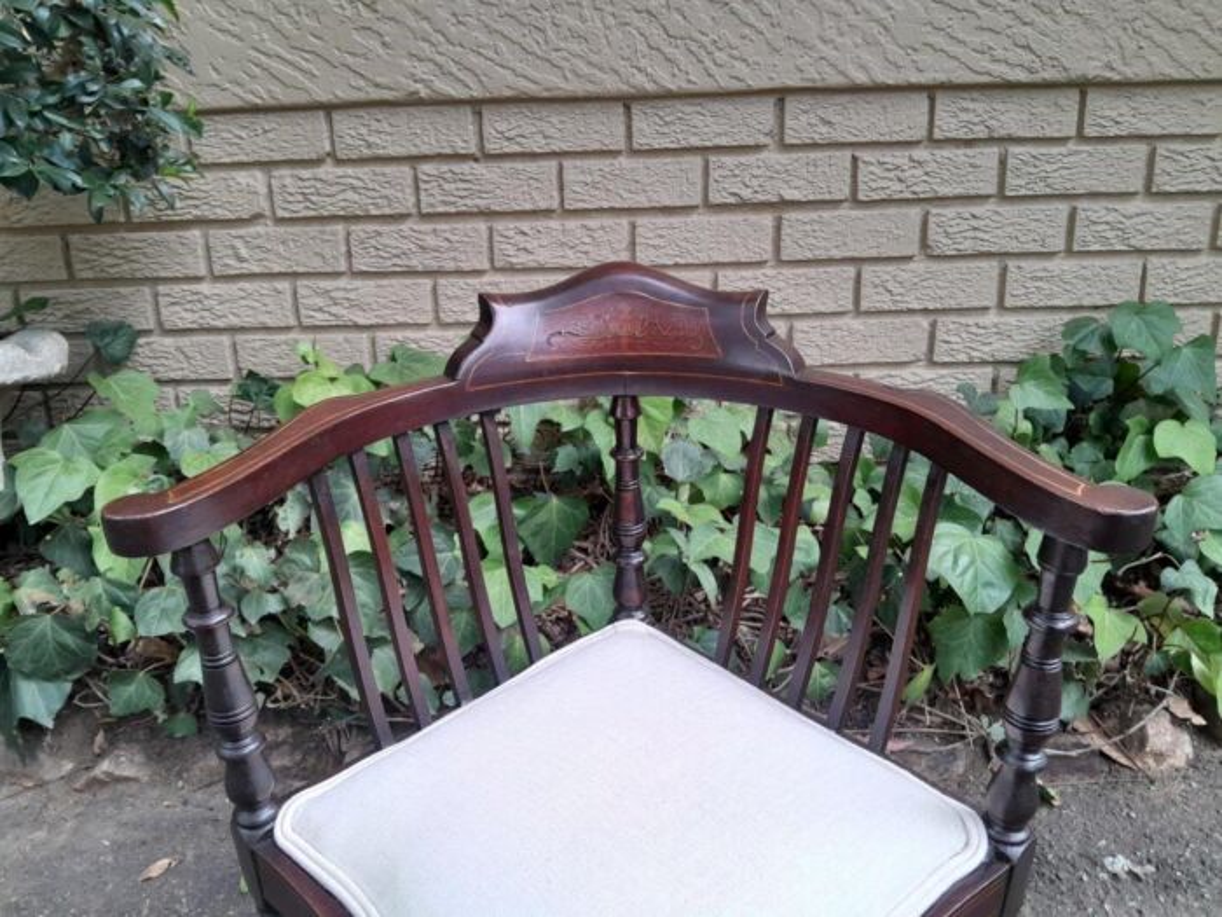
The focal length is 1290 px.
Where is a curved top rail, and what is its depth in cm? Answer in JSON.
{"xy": [634, 369], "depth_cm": 104.7}
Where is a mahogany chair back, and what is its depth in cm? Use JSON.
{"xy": [636, 360], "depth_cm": 104.5}
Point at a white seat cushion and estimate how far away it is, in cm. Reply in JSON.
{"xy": [627, 806], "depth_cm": 83.5}
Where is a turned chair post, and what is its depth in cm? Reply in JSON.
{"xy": [1034, 713], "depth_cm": 82.2}
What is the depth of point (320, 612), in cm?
131.3
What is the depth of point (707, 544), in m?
1.322
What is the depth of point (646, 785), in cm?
85.2
